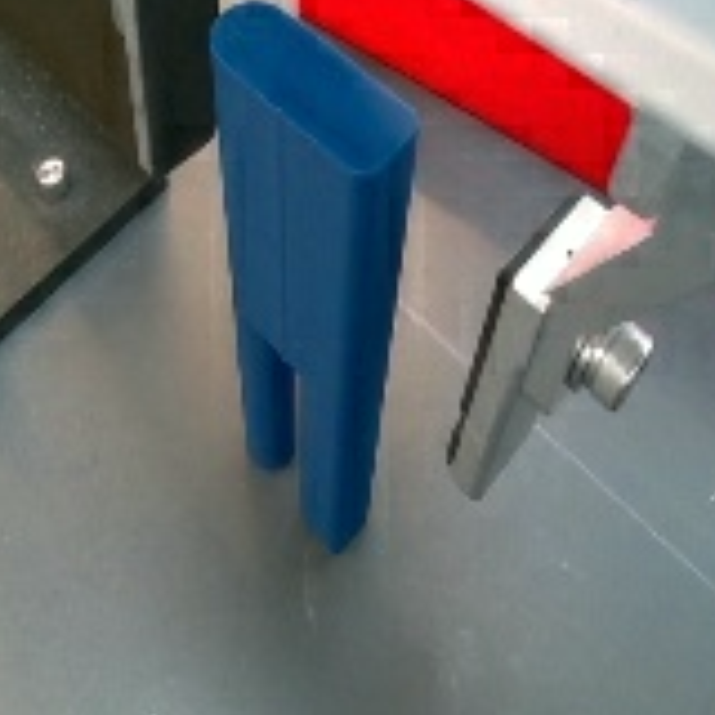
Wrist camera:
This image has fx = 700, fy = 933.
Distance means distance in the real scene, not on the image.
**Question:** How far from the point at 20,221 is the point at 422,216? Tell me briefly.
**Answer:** 13.5 centimetres or so.

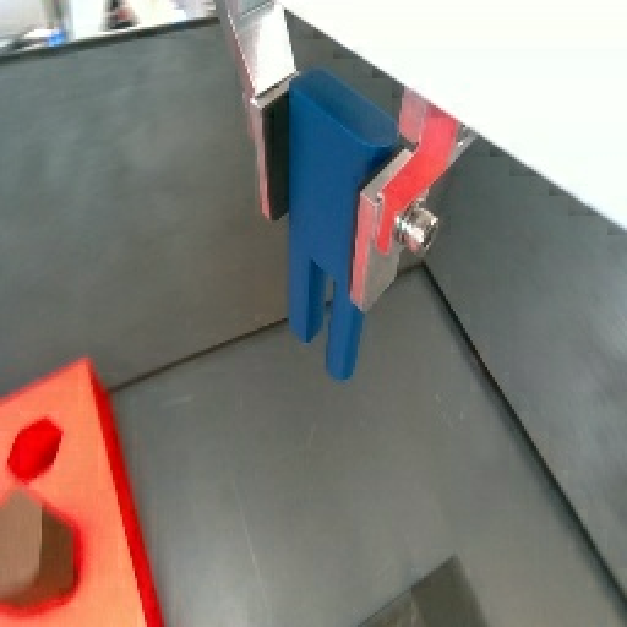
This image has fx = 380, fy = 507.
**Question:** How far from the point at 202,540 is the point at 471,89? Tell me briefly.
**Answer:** 29.8 centimetres or so.

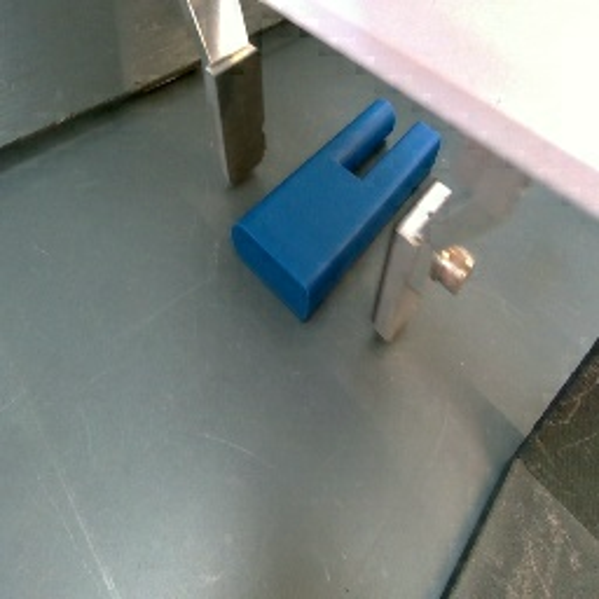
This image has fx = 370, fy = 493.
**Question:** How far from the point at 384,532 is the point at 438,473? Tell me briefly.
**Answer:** 2.3 centimetres or so.

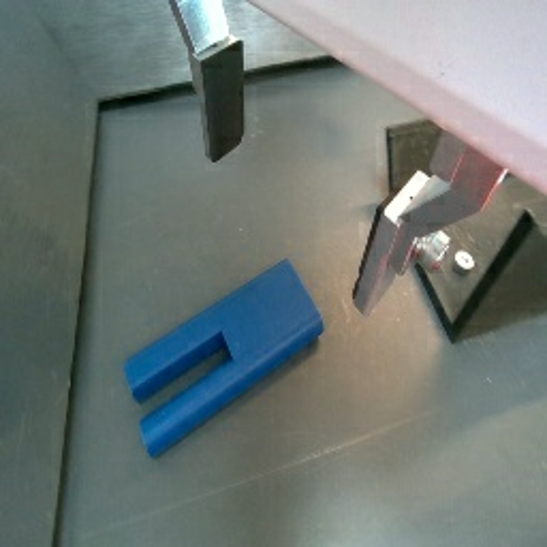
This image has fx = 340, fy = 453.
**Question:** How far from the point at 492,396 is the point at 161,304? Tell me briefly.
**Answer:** 18.8 centimetres or so.

